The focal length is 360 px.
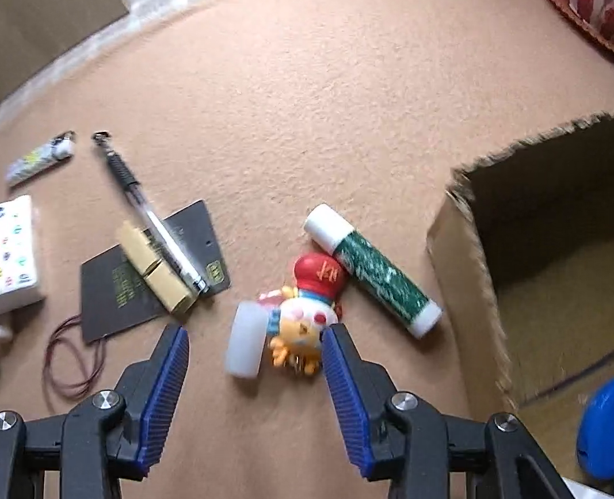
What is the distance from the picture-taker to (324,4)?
20.8cm

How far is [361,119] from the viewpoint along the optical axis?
17.9cm

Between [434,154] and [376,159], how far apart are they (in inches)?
1.20

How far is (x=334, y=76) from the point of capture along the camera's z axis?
0.189m

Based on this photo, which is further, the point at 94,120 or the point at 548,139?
the point at 94,120

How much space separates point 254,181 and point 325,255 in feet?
0.181

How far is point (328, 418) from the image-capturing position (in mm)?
145

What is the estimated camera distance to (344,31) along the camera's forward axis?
7.80 inches

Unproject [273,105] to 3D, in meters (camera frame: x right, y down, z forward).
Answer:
(-0.017, -0.083, 0.191)

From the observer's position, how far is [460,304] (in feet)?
0.394

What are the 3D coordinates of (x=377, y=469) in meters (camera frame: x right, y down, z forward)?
(0.017, 0.048, 0.067)

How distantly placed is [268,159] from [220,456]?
0.503ft

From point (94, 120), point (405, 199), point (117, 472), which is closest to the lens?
point (117, 472)

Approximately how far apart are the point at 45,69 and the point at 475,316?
1.403ft

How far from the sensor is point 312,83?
191 mm

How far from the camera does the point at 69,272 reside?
18.8 cm

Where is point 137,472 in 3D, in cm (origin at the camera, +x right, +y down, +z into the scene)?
(-3.5, 5.0, 6.0)

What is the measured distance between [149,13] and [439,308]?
332mm

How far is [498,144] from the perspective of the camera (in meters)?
0.162

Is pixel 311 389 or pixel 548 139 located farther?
pixel 311 389

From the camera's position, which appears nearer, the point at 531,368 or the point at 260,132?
the point at 531,368

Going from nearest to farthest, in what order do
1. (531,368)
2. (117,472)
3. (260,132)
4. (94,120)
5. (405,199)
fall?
1. (117,472)
2. (531,368)
3. (405,199)
4. (260,132)
5. (94,120)

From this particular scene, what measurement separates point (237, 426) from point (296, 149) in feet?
0.465
